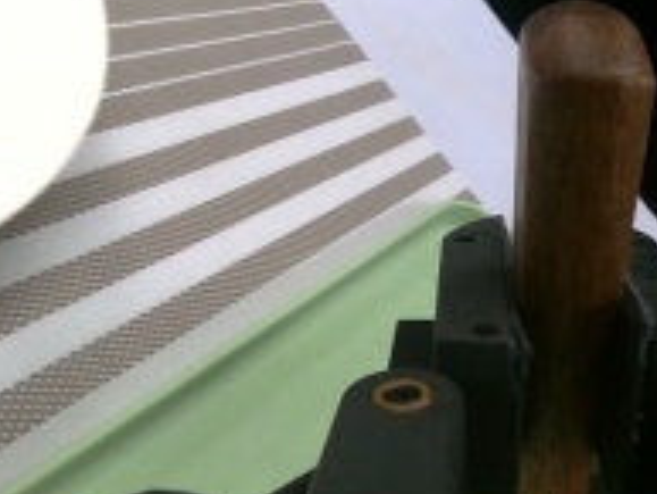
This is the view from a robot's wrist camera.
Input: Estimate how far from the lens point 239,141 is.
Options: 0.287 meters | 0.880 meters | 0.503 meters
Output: 0.287 meters
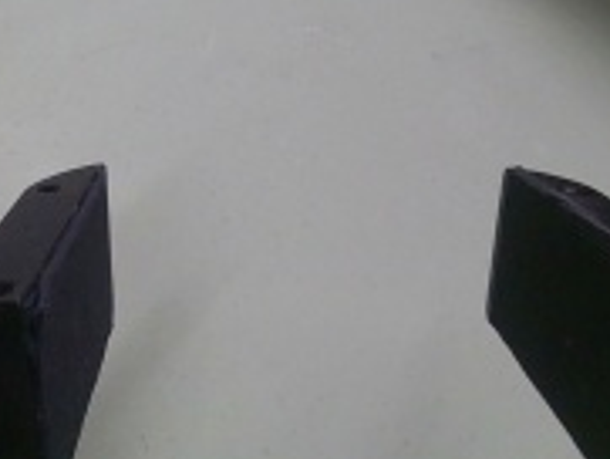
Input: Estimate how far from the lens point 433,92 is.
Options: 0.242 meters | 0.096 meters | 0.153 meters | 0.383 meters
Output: 0.242 meters
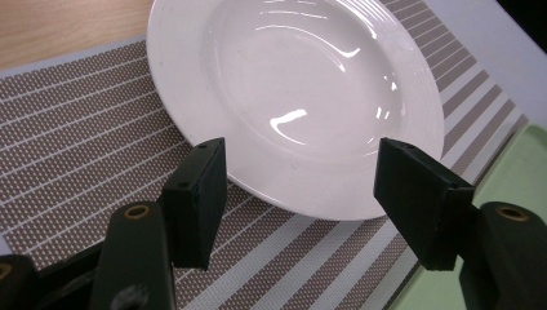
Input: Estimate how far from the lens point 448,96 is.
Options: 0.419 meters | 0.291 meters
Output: 0.291 meters
